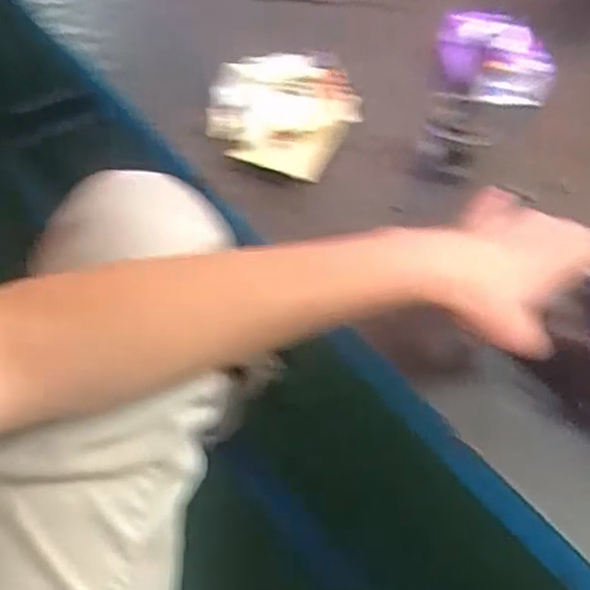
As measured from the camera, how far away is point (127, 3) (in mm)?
793

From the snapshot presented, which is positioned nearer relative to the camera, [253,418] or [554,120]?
[554,120]

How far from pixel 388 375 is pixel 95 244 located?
22.4 centimetres

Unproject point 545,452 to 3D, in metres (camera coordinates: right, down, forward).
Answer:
(0.167, 0.105, 0.447)

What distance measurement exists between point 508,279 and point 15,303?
0.291 metres

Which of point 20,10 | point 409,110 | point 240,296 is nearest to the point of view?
point 240,296

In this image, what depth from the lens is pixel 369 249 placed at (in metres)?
0.398

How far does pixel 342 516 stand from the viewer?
2.589ft

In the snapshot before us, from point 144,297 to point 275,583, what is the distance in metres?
0.580

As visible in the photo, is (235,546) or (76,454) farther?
(235,546)

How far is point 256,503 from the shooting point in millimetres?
819

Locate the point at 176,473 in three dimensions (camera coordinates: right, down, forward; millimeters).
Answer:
(-81, 121, 443)

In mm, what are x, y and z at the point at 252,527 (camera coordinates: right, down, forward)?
(-54, 292, 819)

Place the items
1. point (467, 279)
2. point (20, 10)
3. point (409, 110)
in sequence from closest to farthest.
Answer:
point (467, 279) < point (409, 110) < point (20, 10)

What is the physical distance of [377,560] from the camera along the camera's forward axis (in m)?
0.774

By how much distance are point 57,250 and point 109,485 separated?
0.523ft

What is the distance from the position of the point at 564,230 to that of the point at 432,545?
43.6cm

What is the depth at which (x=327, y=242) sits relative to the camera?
16.04 inches

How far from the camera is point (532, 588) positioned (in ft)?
2.334

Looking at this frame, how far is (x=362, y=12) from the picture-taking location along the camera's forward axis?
87.2cm

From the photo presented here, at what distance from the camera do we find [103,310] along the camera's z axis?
0.342m
